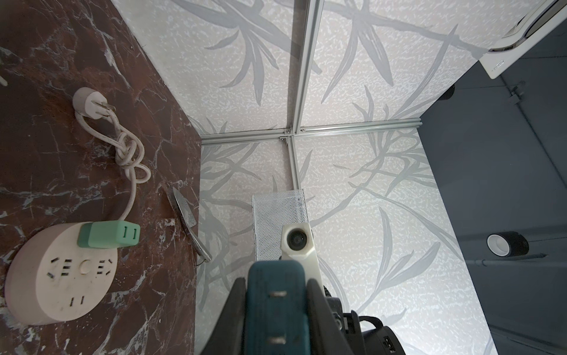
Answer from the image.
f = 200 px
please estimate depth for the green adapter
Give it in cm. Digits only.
23.5
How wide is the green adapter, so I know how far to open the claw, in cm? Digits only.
3.2
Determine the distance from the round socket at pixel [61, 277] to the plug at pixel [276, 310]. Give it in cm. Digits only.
27.2
